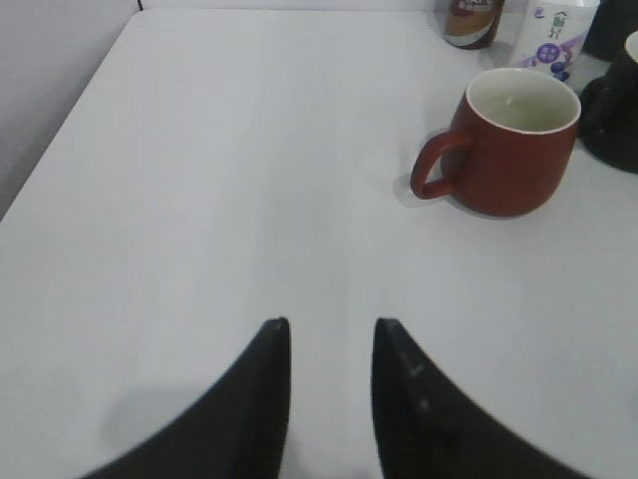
foreground pick, the spot at (x=178, y=189) vs the cup near (x=508, y=140): cup near (x=508, y=140)
range the cup near (x=508, y=140) to the spot at (x=178, y=189) (m): 0.253
the spot at (x=58, y=362) or the spot at (x=77, y=256) in front: spot at (x=58, y=362)
estimated depth of the spot at (x=472, y=49) (m): 0.544
closer to camera (the spot at (x=221, y=194) vs the spot at (x=79, y=399)): spot at (x=79, y=399)
